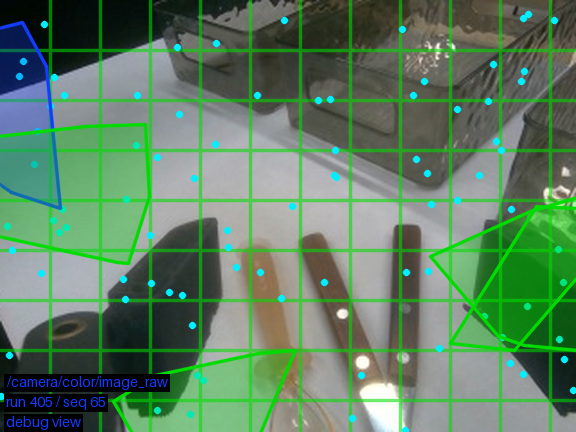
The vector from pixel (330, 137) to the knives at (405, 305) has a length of 17 centimetres.
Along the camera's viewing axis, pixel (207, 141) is 35 centimetres out.
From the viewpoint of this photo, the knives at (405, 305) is 20 centimetres away.
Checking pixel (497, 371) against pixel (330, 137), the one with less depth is pixel (497, 371).
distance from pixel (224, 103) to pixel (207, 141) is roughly 7 centimetres
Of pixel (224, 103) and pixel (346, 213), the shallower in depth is pixel (346, 213).
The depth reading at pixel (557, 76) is 36 centimetres.
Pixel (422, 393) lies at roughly 17 centimetres from the camera.
